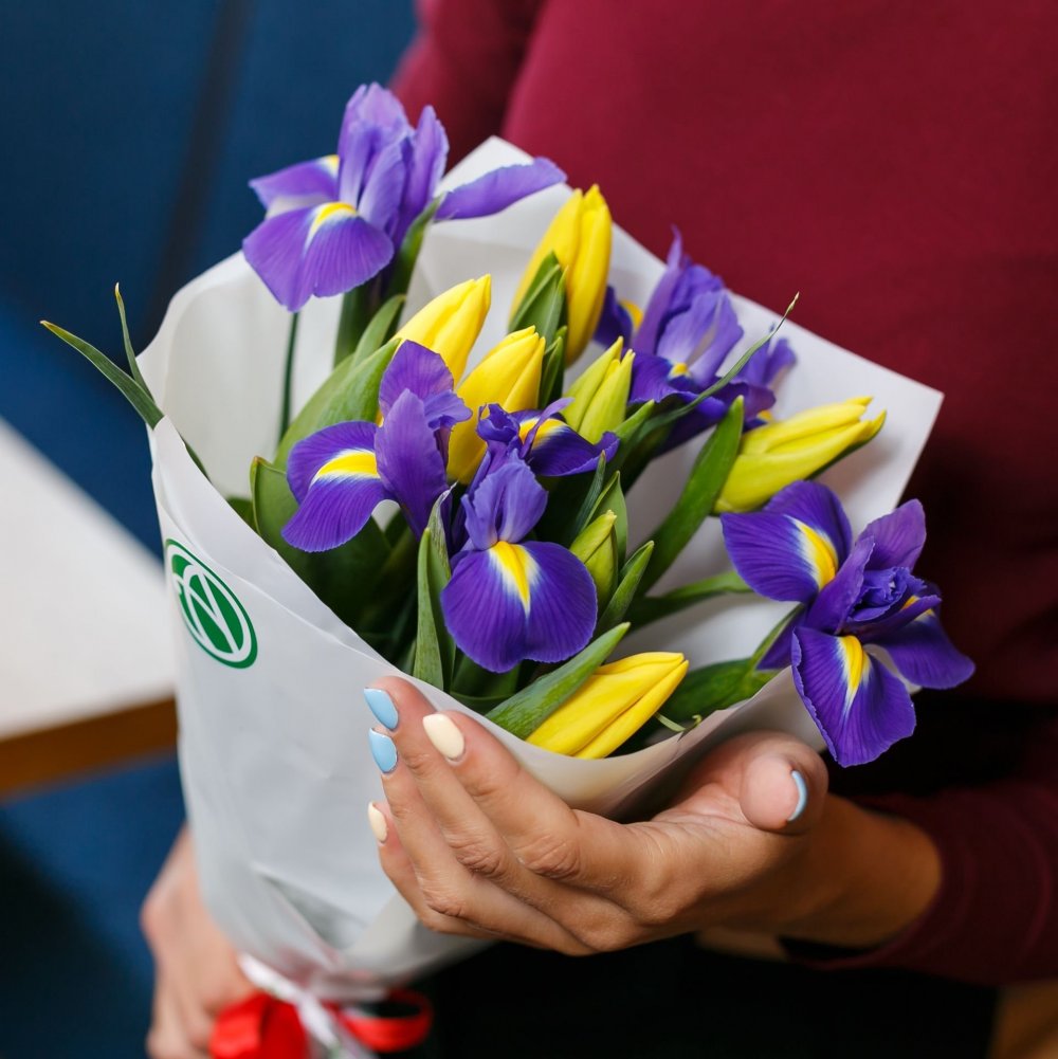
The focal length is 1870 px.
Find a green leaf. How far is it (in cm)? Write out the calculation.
Location: (697, 493)
Opposite edges: (644, 591), (742, 400)
Size in pixels = √((742 − 644)² + (591 − 400)²) = 215 px
Physical size ≈ 6.6 cm
Distance from the camera = focal length × physical size ÷ size in pixels = 1870 × 6.6 ÷ 215 = 57.4 cm
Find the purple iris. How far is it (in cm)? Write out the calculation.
Location: (366, 199)
Opposite edges: (245, 253), (542, 158)
Size in pixels = √((542 − 245)² + (253 − 158)²) = 312 px
Physical size ≈ 9.3 cm
Distance from the camera = focal length × physical size ÷ size in pixels = 1870 × 9.3 ÷ 312 = 55.7 cm
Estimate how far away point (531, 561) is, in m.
0.50
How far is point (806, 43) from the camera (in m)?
0.71
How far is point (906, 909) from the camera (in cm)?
70.3
